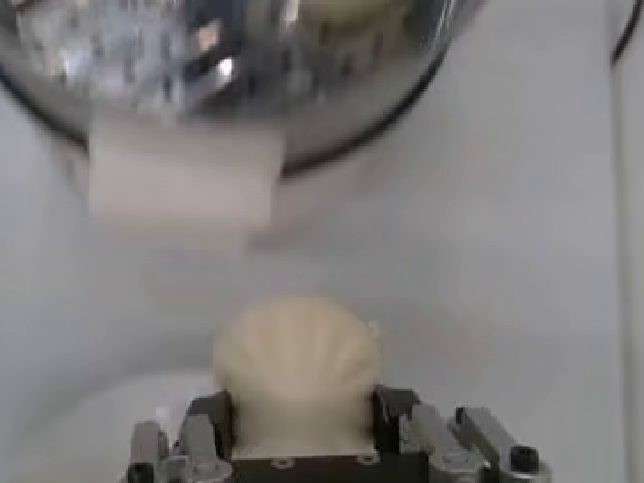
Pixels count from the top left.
the point at (112, 139) range from camera: 10.1 inches
depth at the point at (84, 114): 10.3 inches
the point at (561, 352) depth: 19.6 inches
